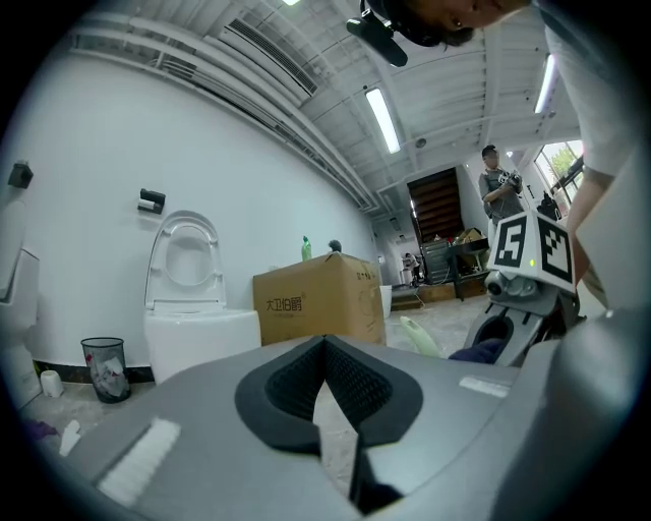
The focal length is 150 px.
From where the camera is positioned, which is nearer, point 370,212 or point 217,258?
point 217,258

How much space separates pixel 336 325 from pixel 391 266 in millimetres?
4844

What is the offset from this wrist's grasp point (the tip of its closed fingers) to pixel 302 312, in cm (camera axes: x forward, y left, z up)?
(70.6, 13.9, -23.9)

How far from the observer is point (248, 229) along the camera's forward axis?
4.089 ft

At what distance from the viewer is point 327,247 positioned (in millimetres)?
2238

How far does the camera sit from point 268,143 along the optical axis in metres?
1.63

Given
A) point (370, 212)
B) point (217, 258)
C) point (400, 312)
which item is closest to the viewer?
point (217, 258)

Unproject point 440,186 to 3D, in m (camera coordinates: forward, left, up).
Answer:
(3.191, -2.951, 1.893)

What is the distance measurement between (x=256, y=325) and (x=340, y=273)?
17.18 inches

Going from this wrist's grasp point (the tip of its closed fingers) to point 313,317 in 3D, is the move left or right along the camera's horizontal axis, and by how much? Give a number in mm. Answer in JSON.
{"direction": "left", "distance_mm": 74}

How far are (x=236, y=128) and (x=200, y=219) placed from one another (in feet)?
4.44

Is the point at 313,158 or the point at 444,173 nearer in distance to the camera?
the point at 313,158

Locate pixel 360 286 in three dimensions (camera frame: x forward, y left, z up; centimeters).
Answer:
(82.7, -18.9, -14.6)

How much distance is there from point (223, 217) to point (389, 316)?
7.671 ft

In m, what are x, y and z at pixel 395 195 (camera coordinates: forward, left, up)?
(3.786, -1.867, 1.746)

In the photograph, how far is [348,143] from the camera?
2354 mm

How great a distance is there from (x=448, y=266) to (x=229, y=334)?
3.45 meters

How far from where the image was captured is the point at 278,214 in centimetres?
157.9

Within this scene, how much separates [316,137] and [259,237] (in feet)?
5.69

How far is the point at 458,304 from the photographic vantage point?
68.45 inches

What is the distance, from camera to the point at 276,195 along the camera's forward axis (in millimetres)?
1605

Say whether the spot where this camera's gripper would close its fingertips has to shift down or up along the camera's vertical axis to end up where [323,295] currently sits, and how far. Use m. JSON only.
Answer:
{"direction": "down", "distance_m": 0.125}

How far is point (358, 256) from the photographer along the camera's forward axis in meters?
3.19

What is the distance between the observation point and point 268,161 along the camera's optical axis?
1.59m

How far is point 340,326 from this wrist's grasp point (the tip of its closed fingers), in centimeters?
63.6

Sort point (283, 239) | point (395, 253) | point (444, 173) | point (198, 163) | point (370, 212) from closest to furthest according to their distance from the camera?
point (198, 163), point (283, 239), point (444, 173), point (370, 212), point (395, 253)

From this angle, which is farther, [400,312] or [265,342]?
[400,312]
